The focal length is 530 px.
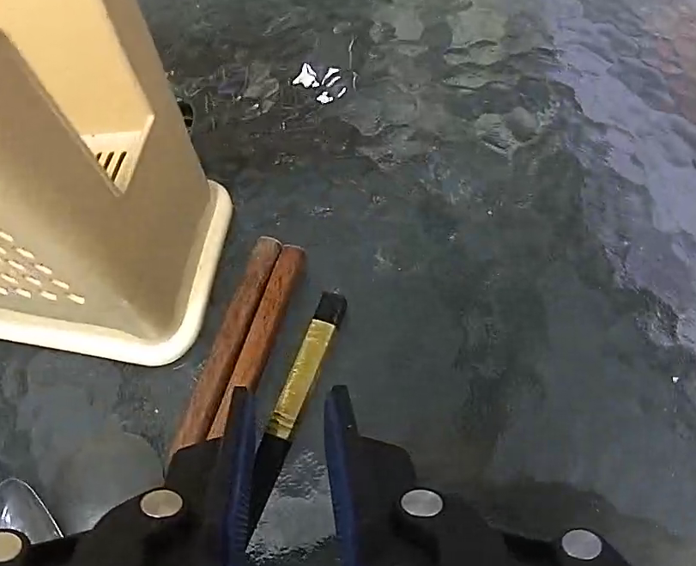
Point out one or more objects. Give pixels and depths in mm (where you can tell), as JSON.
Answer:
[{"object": "metal spoon", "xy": [21, 511], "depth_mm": 124}, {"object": "round glass table", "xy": [545, 142]}, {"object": "black-and-gold chopstick", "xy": [309, 356], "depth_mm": 137}]

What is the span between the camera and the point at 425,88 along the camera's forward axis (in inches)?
7.37

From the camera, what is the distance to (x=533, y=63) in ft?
0.622

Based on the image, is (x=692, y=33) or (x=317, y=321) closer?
(x=317, y=321)

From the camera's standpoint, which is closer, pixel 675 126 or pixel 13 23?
pixel 13 23

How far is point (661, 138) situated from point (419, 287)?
0.370 ft

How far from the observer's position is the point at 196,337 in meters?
0.145

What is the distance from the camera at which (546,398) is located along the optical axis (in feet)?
0.430

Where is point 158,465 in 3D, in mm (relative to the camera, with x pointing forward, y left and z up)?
(131, 50, -50)

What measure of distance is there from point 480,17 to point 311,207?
0.403 ft

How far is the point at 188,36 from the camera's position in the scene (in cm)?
22.1

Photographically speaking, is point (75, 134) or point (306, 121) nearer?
point (75, 134)

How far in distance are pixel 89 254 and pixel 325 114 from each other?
112 mm

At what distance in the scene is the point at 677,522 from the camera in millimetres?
110

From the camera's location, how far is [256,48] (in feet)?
0.688

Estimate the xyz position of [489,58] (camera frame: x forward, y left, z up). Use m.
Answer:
(0.193, -0.058, 0.088)

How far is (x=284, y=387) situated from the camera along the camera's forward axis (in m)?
0.135

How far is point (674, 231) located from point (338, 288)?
4.42 inches
